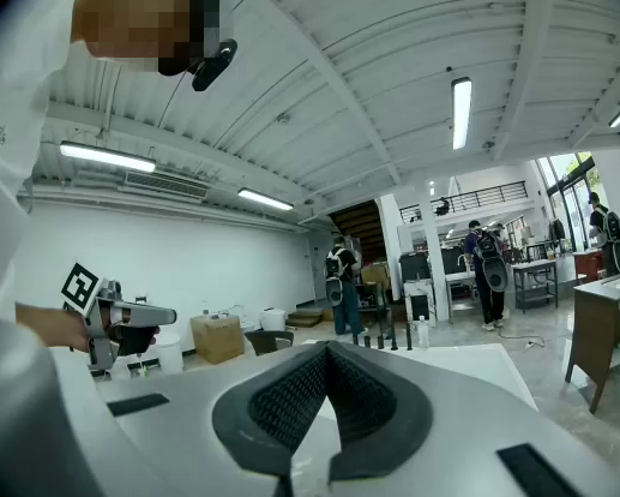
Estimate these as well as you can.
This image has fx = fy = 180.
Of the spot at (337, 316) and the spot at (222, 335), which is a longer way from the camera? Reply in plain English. It's the spot at (337, 316).
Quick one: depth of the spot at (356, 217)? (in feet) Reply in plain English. About 13.7 feet from the camera.
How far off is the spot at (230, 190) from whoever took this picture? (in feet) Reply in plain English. I'd estimate 8.8 feet.
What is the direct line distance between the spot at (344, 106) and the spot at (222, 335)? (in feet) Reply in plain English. Around 10.8 feet, point to point.
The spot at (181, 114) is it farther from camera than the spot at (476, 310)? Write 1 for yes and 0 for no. 0
